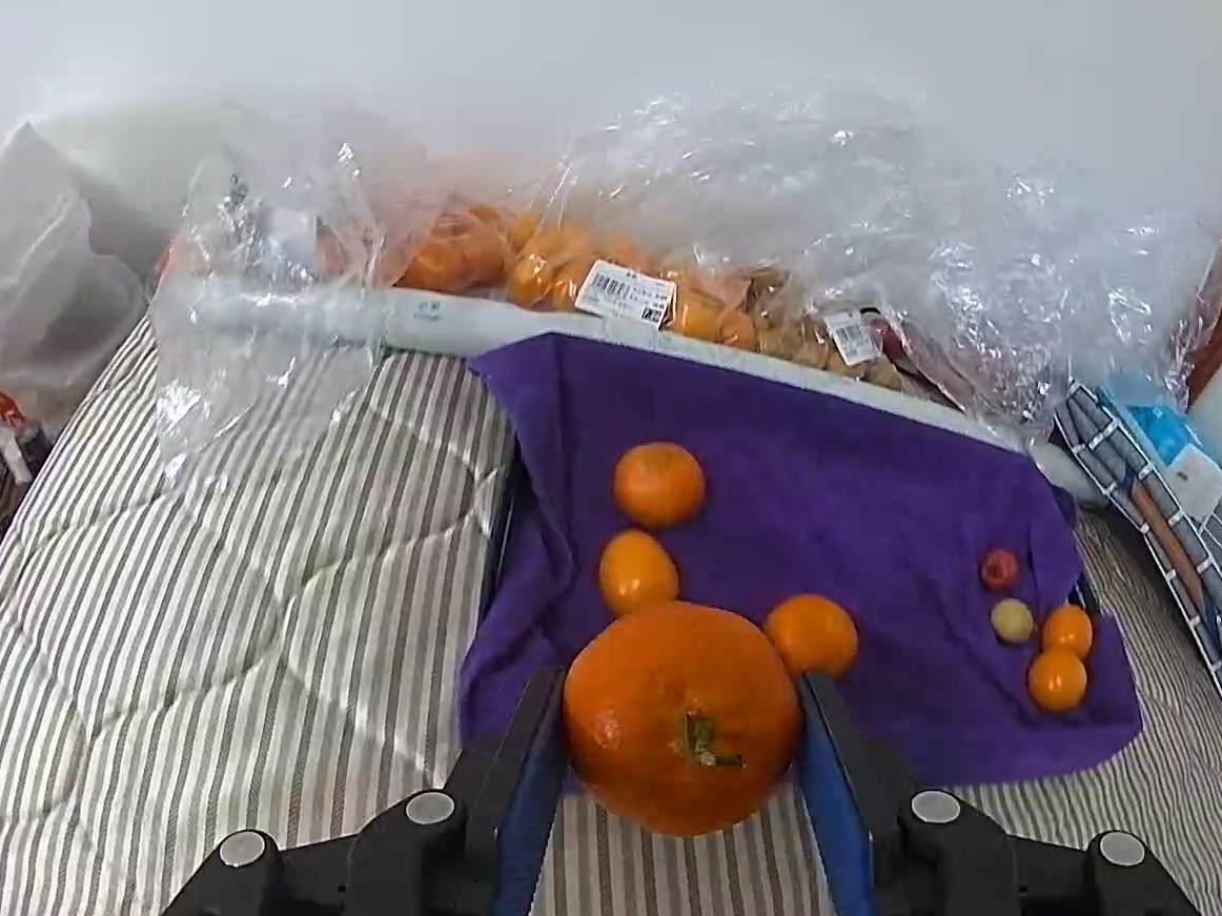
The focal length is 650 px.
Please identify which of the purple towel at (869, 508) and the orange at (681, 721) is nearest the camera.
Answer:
orange
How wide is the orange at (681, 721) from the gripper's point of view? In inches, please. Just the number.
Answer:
1.5
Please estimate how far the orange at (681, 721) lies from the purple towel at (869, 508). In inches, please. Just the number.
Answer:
11.0
